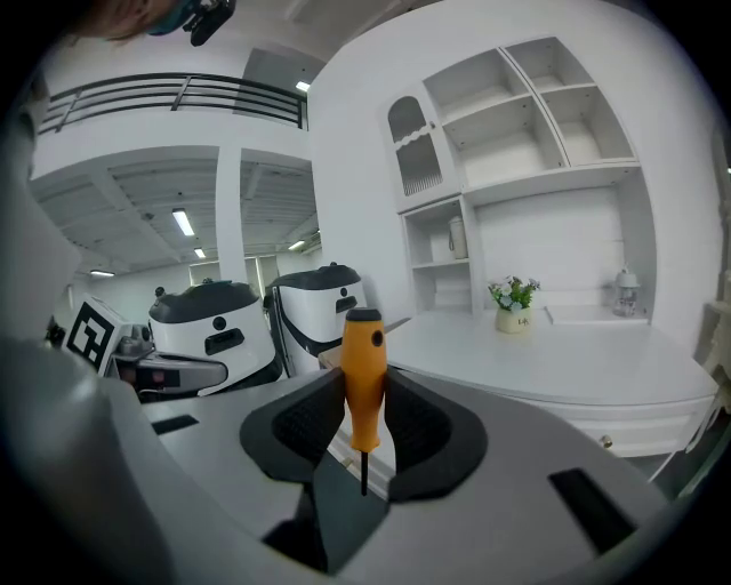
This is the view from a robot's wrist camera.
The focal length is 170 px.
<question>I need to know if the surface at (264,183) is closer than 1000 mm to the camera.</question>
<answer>no</answer>
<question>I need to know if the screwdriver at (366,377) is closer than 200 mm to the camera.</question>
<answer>yes</answer>
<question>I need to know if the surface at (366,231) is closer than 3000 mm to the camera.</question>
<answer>yes</answer>
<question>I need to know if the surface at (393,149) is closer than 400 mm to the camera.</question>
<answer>no</answer>
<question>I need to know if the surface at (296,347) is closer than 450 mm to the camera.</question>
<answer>no</answer>
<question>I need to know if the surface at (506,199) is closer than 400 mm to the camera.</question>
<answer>no</answer>
